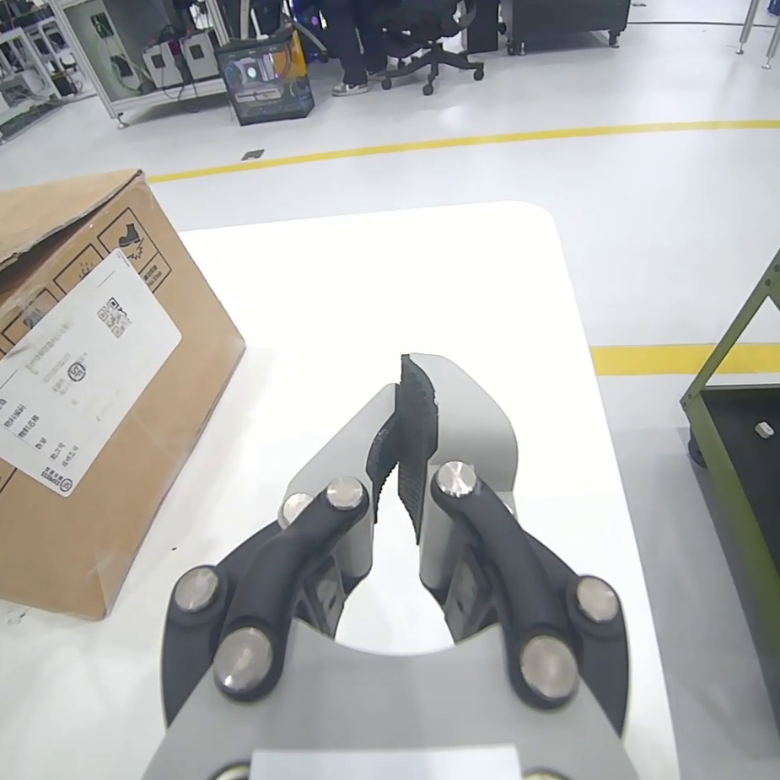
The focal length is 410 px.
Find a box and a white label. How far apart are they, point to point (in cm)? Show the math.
Box: pixel (59, 351), depth: about 20.6 cm
White label: pixel (51, 403), depth: about 20.4 cm
Offset in the image plane: about 2.7 cm
Depth offset = 20.6 - 20.4 = 0.2 cm
Straight-line distance = sqrt(offset in the image plane^2 + depth offset^2) = sqrt(2.7^2 + 0.2^2) = 2.7 cm
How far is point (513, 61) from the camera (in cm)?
262.3
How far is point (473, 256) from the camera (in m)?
0.409
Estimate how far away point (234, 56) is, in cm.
227.8
